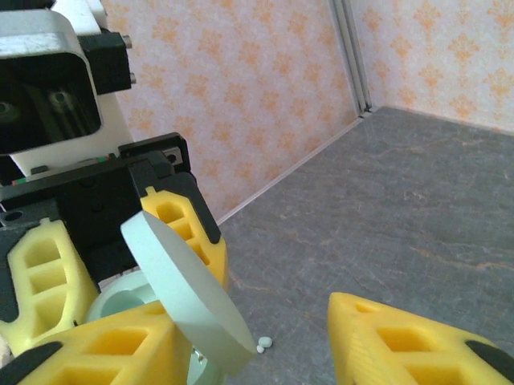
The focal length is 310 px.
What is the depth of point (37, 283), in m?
0.111
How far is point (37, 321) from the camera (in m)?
0.103
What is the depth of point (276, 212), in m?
0.707
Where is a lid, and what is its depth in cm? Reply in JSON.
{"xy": [201, 308], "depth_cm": 7.3}
